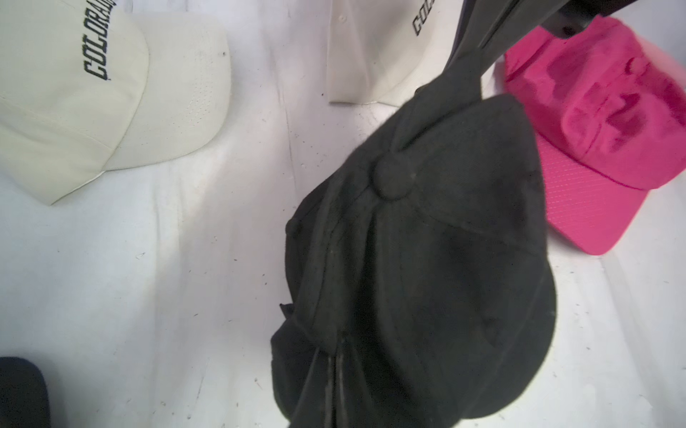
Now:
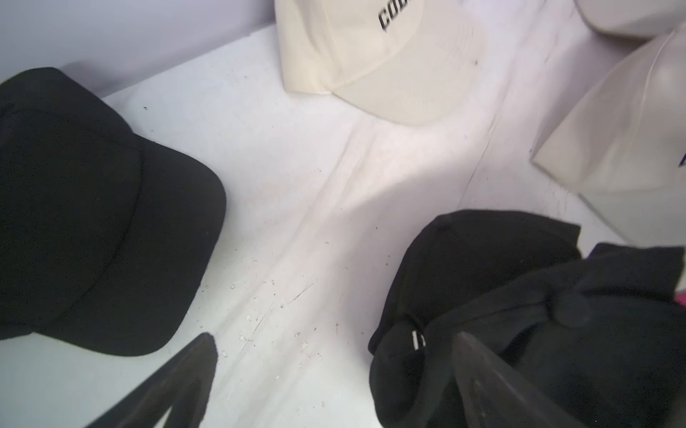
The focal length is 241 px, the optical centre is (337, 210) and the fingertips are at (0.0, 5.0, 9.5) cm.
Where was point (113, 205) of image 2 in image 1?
out of view
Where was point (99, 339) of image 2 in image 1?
out of view
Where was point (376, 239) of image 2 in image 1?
[241, 270]
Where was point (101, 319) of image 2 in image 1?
out of view
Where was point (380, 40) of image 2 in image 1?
[115, 91]
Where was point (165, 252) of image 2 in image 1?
out of view
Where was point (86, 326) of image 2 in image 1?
out of view
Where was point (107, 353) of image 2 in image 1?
out of view
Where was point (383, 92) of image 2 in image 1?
[157, 135]
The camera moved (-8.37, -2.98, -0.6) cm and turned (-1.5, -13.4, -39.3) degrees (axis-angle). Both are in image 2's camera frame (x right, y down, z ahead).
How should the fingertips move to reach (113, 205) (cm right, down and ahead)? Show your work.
Match in image 1: out of view, so can't triangulate
Depth ≈ 20.0 cm
Right of the camera = (x - centre x) * depth / focal length = (113 - 337) * 20.0 / 241 = -18.6 cm
Down from the camera = (y - centre y) * depth / focal length = (205 - 210) * 20.0 / 241 = -0.4 cm
Offset = (right, down, depth) - fingertips = (-18.6, -0.4, 20.0) - (0.0, 5.0, 9.5) = (-18.6, -5.4, 10.5) cm
Is that point where the fingertips would close? no
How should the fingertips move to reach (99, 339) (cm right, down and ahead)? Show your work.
Match in image 1: out of view, so can't triangulate
Depth ≈ 20.2 cm
Right of the camera ≈ -20.1 cm
Down from the camera ≈ 10.2 cm
Offset = (right, down, depth) - fingertips = (-20.1, 10.2, 20.2) - (0.0, 5.0, 9.5) = (-20.1, 5.2, 10.7) cm
Is that point where the fingertips would close? no
